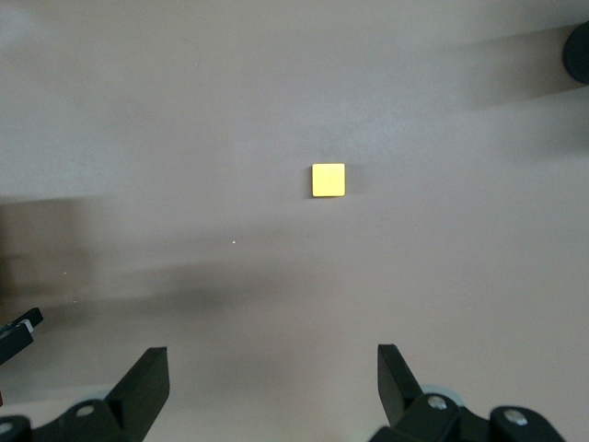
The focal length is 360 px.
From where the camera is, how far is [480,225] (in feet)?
1.957

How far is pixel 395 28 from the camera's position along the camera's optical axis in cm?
55.6

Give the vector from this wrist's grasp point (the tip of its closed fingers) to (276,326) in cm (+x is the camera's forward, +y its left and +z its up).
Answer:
(47.2, 2.5, -12.6)

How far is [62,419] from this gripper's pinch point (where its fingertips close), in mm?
85

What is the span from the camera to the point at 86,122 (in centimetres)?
59.5

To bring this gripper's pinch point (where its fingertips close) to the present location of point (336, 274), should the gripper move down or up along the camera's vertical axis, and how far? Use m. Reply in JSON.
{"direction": "down", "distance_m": 0.031}

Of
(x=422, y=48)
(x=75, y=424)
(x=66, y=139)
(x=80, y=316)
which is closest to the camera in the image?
(x=75, y=424)

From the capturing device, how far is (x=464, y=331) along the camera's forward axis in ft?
2.049

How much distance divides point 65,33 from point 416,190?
630mm

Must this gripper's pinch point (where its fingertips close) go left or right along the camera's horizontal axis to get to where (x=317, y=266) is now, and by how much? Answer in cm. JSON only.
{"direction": "right", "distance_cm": 4.7}

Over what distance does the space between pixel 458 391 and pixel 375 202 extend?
0.381m

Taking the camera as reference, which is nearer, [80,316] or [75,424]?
[75,424]

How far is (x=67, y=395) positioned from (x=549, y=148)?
96.5 centimetres

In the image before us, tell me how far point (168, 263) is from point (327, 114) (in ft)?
1.225

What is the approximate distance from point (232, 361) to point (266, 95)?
47.1cm

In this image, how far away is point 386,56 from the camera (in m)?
0.563

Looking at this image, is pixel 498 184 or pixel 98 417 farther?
pixel 498 184

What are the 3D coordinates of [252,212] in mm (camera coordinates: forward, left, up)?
(608, 75, 17)

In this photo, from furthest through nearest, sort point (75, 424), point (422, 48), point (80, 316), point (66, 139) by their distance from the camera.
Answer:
point (80, 316) → point (66, 139) → point (422, 48) → point (75, 424)

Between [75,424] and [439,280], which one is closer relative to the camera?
[75,424]

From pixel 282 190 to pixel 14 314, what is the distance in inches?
21.56

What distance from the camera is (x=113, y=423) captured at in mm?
99

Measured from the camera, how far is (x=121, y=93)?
586 millimetres

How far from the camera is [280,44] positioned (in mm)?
566

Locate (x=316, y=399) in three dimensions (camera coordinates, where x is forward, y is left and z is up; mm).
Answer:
(655, -36, -326)

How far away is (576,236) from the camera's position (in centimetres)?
59.2

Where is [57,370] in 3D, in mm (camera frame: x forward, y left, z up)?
(665, 451, -279)
